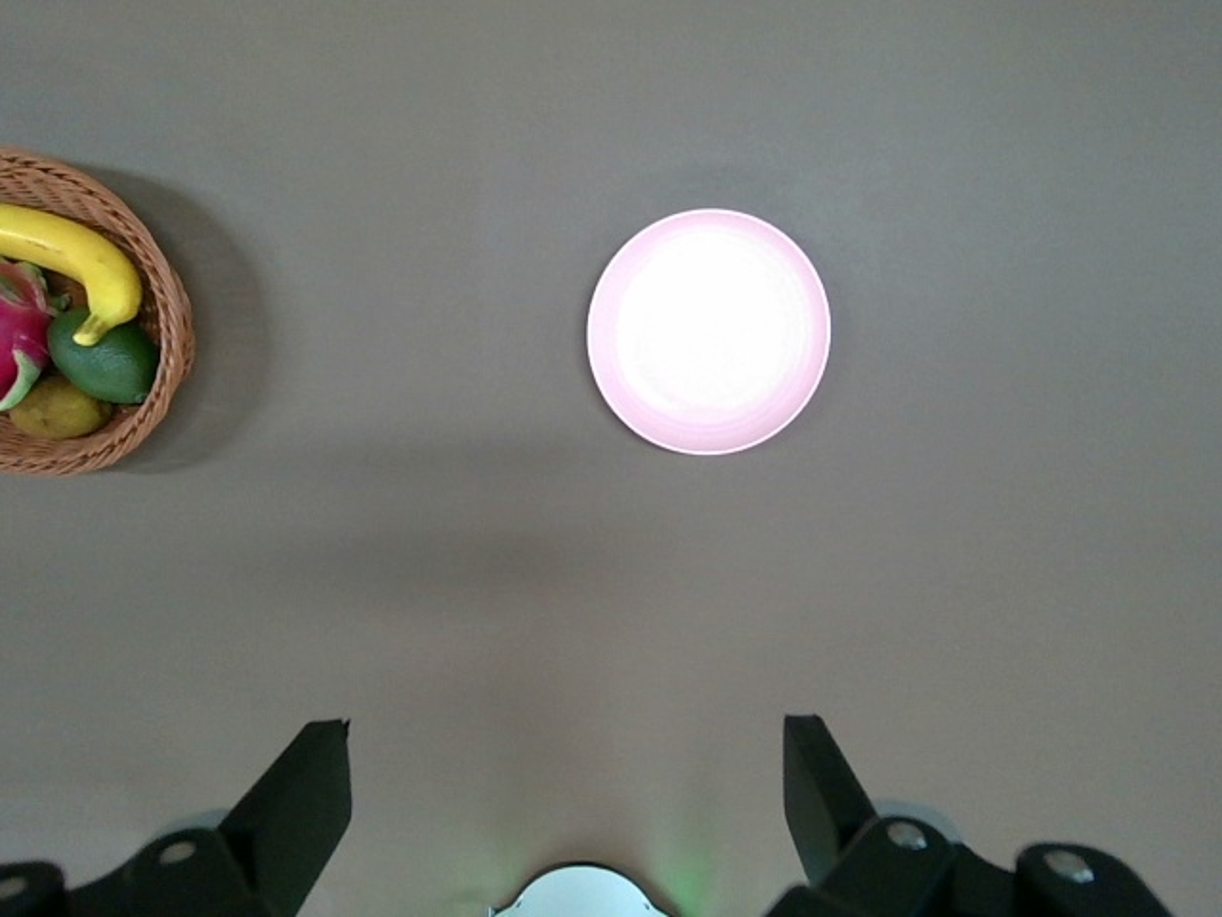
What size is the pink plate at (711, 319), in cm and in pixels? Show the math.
Actual span ≈ 19.7 cm
Opposite edges: (709, 211), (709, 453)
Span in the image = 453 − 211 = 242 px
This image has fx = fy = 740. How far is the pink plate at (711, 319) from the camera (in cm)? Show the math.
Distance from the camera = focal length × actual span / span in the image = 740 × 19.7 / 242 = 60.2 cm
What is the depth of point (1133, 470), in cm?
64.0
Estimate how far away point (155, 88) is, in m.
0.594
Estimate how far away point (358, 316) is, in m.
0.625
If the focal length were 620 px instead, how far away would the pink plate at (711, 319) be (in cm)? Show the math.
Distance from the camera = focal length × actual span / span in the image = 620 × 19.7 / 242 = 50.5 cm
